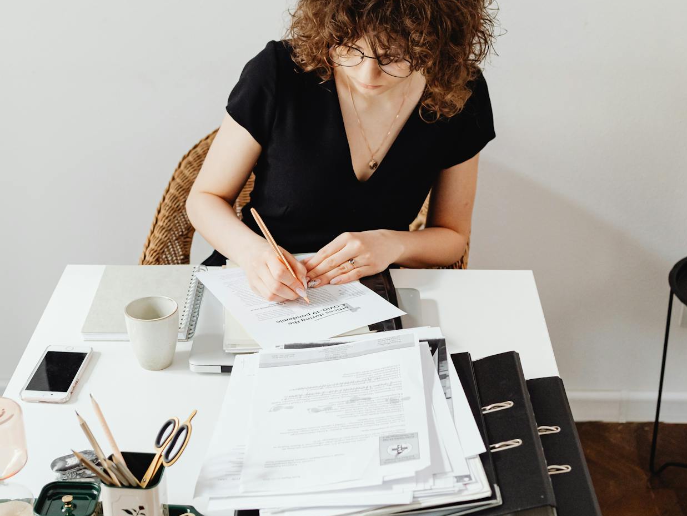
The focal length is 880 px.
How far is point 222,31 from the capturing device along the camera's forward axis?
223 centimetres

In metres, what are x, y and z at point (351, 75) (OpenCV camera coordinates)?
(0.01, -0.32, 1.57)

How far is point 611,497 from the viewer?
94.7 inches

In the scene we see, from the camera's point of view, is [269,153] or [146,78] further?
[146,78]

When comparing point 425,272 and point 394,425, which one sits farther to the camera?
point 425,272

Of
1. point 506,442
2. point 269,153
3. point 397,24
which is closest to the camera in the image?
point 506,442

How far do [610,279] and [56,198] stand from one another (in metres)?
1.58

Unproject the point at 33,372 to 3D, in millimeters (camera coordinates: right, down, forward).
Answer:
(-478, 176, 1332)

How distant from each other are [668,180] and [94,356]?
1659mm

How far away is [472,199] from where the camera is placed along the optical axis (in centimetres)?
192

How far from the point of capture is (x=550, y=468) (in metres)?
1.10

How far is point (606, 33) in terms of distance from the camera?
7.33ft

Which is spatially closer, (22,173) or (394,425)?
(394,425)

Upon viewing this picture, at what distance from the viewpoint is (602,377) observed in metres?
2.70

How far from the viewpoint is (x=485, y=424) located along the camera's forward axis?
114 cm

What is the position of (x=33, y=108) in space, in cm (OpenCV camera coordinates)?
(-84, -40, 231)

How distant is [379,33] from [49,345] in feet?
2.47

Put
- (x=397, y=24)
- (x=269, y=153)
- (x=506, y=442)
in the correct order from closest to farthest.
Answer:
(x=506, y=442) < (x=397, y=24) < (x=269, y=153)

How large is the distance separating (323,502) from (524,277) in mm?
744

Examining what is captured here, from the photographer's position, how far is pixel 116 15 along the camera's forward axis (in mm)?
2210

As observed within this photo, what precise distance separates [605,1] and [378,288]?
1126 millimetres

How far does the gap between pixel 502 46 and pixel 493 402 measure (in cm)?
130

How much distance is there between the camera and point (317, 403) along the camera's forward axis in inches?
46.2
